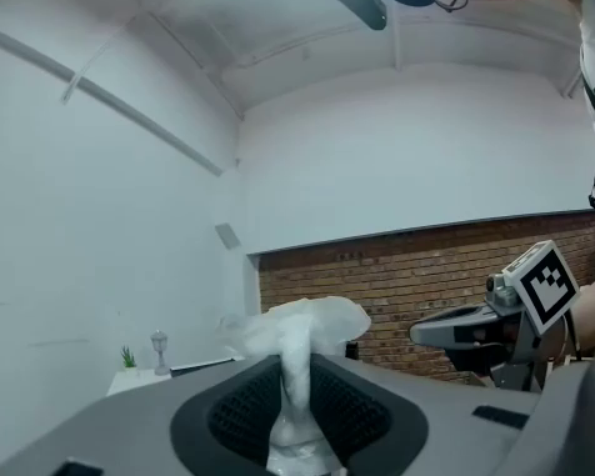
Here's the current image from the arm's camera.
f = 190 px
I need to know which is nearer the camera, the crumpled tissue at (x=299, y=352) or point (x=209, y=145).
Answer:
The crumpled tissue at (x=299, y=352)
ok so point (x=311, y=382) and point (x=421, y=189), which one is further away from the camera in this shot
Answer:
Point (x=421, y=189)
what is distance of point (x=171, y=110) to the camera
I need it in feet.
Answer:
Approximately 4.0 feet
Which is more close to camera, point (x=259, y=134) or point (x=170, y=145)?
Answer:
Point (x=170, y=145)
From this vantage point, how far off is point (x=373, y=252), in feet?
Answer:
Approximately 5.0 feet
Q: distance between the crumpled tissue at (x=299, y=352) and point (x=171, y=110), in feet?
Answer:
Approximately 6.0 feet
